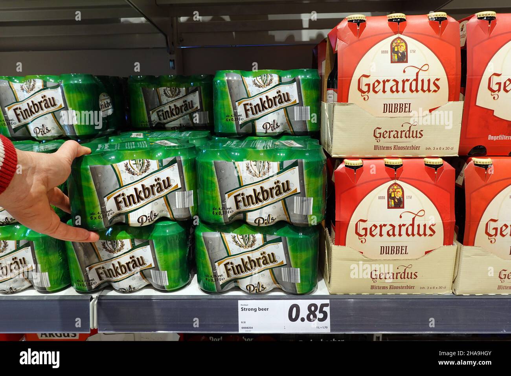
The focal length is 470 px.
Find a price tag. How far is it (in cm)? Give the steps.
Pixel: (283, 316)
Edge pixels: (238, 316), (329, 316)
Apparent size = 329 - 238 = 91 px
True size ≈ 14.5 cm
Depth = focal length * true size / apparent size = 470 * 14.5 / 91 = 74.9 cm
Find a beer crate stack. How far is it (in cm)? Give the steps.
Pixel: (390, 153)
Edge pixels: (386, 292), (396, 14)
Apparent size = sqrt((396 - 386)^2 + (292 - 14)^2) = 278 px
True size ≈ 43.3 cm
Depth = focal length * true size / apparent size = 470 * 43.3 / 278 = 73.2 cm
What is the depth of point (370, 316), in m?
0.725
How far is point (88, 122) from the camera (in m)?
0.825
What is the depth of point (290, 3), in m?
1.023
